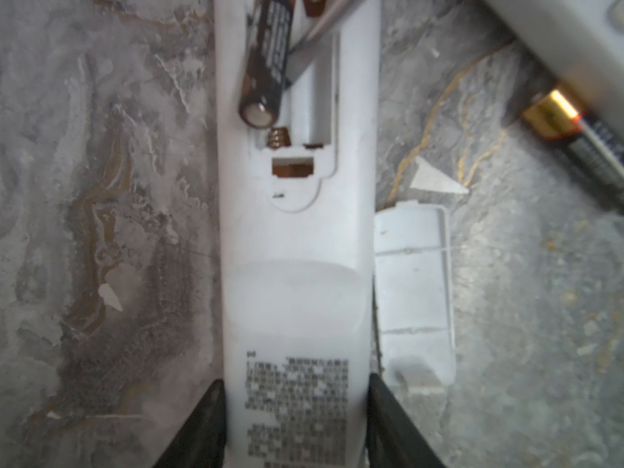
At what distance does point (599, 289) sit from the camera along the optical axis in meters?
0.092

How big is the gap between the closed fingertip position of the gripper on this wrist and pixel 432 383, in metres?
0.051

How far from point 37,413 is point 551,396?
21.1cm

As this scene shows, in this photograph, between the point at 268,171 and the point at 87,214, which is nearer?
the point at 268,171

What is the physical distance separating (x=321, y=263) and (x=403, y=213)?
0.036 metres

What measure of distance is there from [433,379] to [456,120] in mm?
84

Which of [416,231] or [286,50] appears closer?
[286,50]

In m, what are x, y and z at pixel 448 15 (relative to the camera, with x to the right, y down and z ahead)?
(0.043, -0.064, 0.088)

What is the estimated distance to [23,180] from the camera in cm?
10.1

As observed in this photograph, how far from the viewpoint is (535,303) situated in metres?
0.093

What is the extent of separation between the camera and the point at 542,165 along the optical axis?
90 millimetres

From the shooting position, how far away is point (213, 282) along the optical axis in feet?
0.326

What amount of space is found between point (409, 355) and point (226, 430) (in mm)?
68

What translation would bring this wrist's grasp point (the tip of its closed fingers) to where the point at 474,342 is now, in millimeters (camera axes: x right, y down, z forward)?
(64, -18, 3)

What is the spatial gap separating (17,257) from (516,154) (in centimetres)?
19.5

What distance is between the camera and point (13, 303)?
10.5cm

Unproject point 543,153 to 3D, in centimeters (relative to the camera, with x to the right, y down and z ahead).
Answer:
(7.3, -2.4, 8.9)

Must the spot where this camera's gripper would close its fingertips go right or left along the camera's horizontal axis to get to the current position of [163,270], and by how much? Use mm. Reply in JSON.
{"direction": "left", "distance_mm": 52}

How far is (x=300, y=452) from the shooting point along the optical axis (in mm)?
81

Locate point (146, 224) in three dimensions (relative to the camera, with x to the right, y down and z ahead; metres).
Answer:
(-0.065, -0.004, 0.099)

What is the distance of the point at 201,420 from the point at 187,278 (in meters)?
0.048

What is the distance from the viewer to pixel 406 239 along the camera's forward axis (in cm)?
9.3

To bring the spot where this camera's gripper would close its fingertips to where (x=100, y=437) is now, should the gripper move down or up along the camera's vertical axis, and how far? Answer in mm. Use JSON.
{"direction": "down", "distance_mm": 31}

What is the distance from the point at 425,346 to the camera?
96 millimetres

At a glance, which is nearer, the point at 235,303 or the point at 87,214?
the point at 235,303
